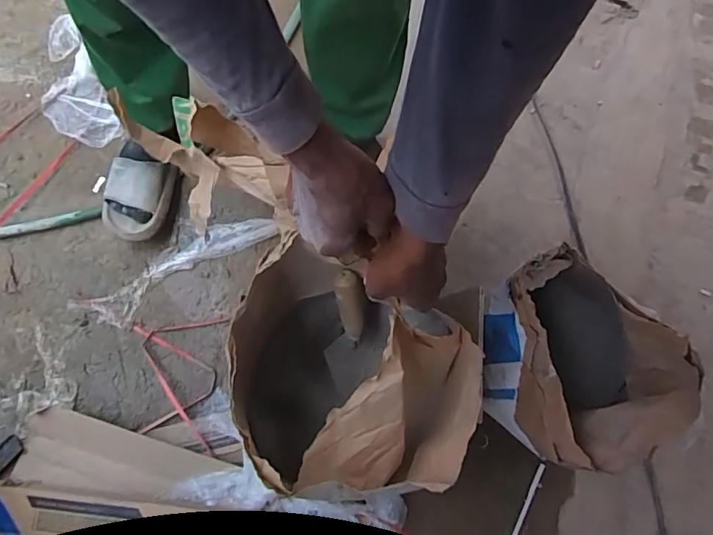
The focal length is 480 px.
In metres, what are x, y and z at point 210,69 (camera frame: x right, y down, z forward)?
(-0.097, -0.131, 0.311)

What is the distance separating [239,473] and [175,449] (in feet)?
0.448

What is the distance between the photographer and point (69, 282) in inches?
35.17

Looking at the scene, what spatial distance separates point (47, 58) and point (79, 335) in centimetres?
61.3

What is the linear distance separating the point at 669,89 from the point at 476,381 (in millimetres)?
935

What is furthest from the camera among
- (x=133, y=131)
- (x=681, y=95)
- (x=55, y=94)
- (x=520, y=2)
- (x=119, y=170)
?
(x=681, y=95)

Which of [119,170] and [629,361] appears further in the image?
[119,170]

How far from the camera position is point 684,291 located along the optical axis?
1.024 meters

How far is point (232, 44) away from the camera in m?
0.294

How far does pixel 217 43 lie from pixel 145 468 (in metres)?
0.778

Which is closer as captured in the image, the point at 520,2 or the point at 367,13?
the point at 520,2

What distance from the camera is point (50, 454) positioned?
2.669 ft

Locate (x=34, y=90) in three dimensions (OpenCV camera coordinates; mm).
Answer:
(-688, -376, 994)

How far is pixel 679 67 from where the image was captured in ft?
3.720

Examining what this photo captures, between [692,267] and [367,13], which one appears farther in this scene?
[692,267]

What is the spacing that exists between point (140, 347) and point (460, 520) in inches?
27.42

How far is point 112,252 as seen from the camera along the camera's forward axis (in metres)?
0.914

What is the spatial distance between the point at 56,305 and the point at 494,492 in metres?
0.913

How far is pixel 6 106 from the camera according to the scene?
98.1 cm

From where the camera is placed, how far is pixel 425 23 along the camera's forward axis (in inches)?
11.90

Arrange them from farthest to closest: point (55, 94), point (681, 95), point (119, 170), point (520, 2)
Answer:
point (681, 95) > point (55, 94) > point (119, 170) > point (520, 2)

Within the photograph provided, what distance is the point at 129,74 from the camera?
0.759 metres

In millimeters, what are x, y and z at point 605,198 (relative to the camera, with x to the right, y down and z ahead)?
(539, -150, 1049)
